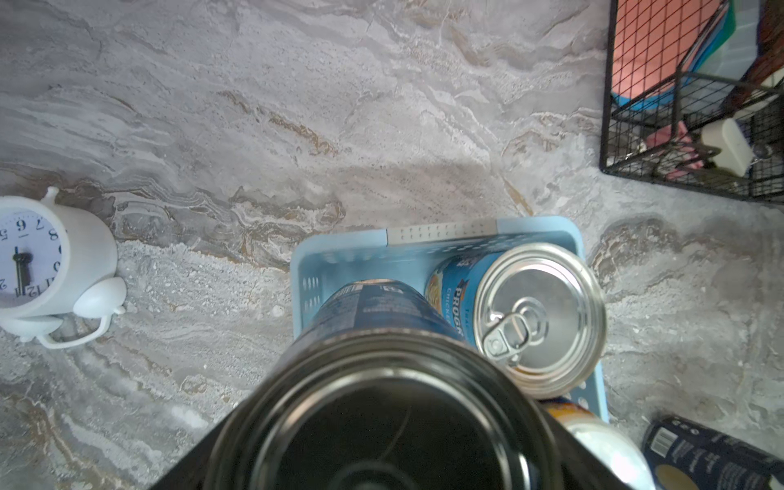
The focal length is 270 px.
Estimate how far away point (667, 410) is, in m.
0.286
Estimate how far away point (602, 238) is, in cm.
29.1
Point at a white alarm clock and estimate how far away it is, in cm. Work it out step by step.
Location: (74, 286)
Opposite edges: (63, 206), (63, 348)
Size in the image = 348 - 206 = 142 px
Real size ≈ 11.1 cm
Depth = focal length * real size / size in the image = 270 * 11.1 / 142 = 21.1 cm
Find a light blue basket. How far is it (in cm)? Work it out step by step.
Location: (325, 250)
Opposite edges: (291, 290), (560, 217)
Size in the image = sqrt((560 - 291)^2 + (290 - 217)^2) = 279 px
Real size ≈ 19.9 cm
Depth = focal length * real size / size in the image = 270 * 19.9 / 279 = 19.3 cm
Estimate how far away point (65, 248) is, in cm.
20.4
